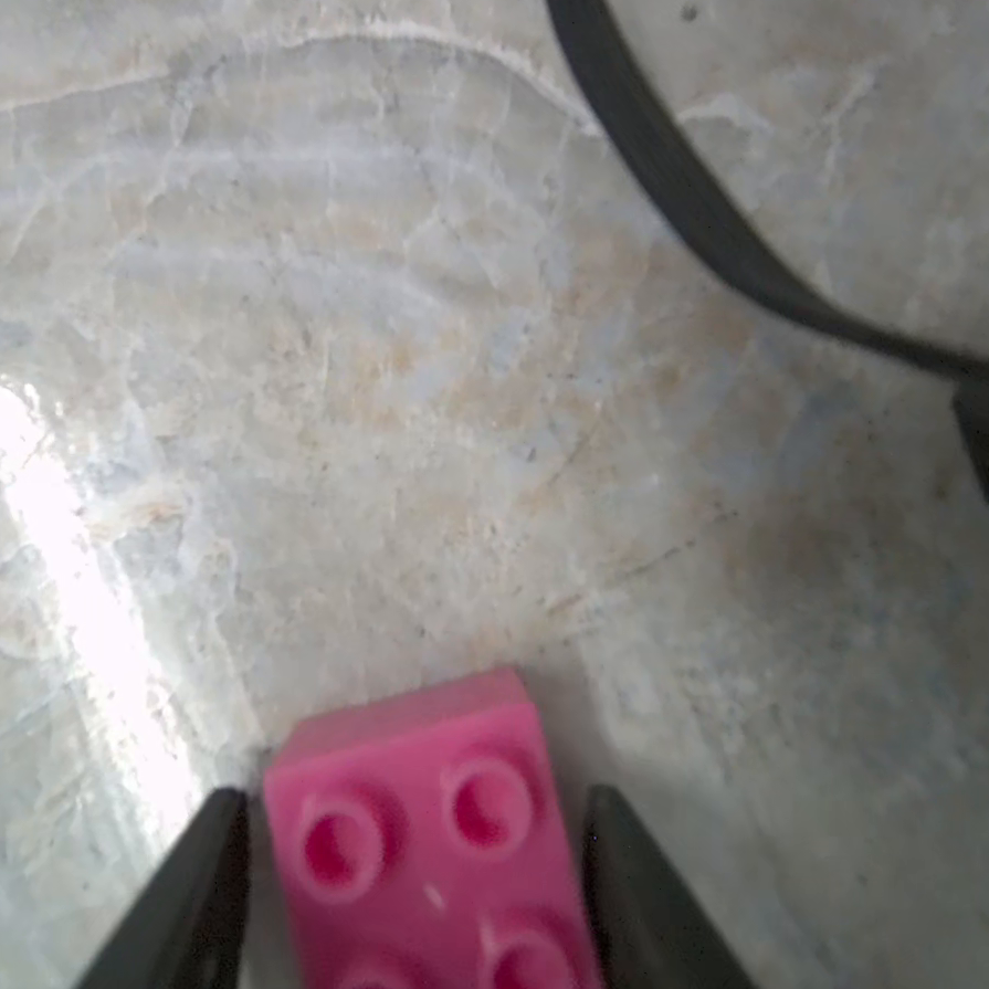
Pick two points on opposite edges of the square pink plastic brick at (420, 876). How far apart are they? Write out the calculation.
Physical size ~ 3.1 cm
Edge pixels: (289, 907), (569, 843)
Size in pixels = sqrt((569 - 289)**2 + (907 - 843)**2) = 287 px
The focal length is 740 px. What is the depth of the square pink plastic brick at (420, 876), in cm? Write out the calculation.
Distance from the camera = focal length * physical size / size in pixels = 740 * 3.1 / 287 = 8.0 cm
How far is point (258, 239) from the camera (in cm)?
11.0
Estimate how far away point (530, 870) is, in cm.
8.2
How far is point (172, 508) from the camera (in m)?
0.10
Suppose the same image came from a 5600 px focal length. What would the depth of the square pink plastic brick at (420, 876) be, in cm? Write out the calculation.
Distance from the camera = focal length * physical size / size in pixels = 5600 * 3.1 / 287 = 60.5 cm
